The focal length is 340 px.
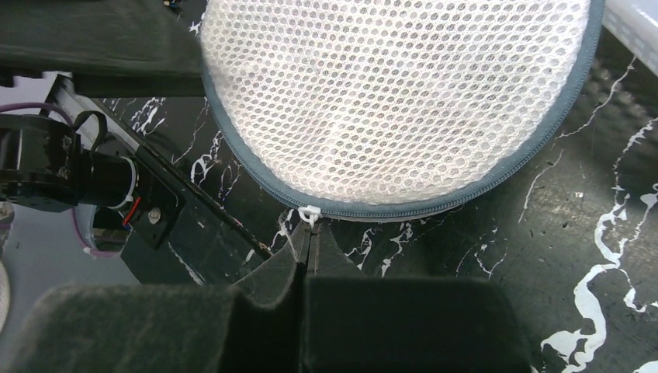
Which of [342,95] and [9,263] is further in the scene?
[9,263]

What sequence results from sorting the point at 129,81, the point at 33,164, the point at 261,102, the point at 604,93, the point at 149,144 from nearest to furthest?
the point at 261,102 → the point at 129,81 → the point at 604,93 → the point at 33,164 → the point at 149,144

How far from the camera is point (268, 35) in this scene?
14.7 cm

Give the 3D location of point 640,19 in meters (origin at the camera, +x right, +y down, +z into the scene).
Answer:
(0.189, -0.103, 0.203)

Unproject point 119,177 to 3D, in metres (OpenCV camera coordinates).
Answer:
(-0.241, -0.014, 0.382)

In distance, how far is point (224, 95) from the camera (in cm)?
15.0

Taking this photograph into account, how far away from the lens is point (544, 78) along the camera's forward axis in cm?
11.3

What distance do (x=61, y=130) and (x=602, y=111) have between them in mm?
447

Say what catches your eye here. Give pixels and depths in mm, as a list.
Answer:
- bag [388, 101]: 135 mm

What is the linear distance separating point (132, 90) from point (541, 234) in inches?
10.40

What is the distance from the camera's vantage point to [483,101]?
0.397ft

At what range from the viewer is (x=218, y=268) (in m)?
0.337

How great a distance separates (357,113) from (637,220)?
0.182 m

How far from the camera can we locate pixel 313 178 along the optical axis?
0.446 ft

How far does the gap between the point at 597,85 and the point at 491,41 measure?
0.146m

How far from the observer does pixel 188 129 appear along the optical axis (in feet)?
1.287

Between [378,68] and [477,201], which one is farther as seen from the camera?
[477,201]

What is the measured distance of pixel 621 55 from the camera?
0.686 ft
